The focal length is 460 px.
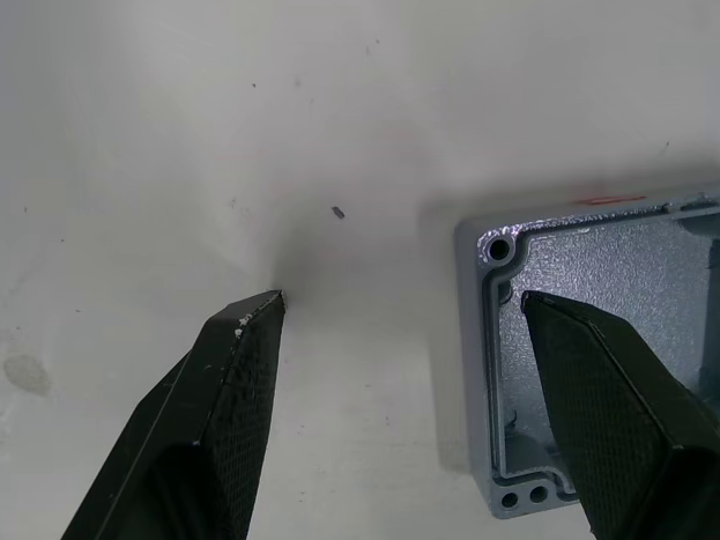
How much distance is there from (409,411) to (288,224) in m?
0.056

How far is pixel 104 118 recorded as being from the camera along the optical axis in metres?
0.091

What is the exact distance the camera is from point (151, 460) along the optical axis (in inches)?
2.17

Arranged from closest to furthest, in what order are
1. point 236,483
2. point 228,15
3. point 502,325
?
point 236,483
point 228,15
point 502,325

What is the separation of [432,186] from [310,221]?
0.093ft

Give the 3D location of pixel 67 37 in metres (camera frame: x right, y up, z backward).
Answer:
(-0.056, 0.045, -0.087)

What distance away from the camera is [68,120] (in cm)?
9.1

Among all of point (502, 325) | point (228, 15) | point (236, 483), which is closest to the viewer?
point (236, 483)

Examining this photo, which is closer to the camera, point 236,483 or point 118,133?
point 236,483

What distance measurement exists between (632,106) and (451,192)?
47mm

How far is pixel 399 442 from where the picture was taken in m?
0.118

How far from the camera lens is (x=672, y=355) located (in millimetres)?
116

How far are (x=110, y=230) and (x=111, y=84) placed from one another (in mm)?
30

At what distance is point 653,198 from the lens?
0.102 m

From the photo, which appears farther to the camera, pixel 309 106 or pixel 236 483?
pixel 309 106

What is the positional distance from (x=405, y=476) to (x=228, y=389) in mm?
75

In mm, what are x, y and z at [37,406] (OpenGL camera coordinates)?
(-76, -32, -107)

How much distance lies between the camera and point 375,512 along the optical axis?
124 millimetres

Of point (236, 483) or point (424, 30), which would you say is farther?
point (424, 30)

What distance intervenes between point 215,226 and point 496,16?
2.94 inches

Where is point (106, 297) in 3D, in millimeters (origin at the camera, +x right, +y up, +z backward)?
(-57, -6, -101)

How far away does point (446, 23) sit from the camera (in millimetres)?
94

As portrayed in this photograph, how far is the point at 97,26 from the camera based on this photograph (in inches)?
3.43
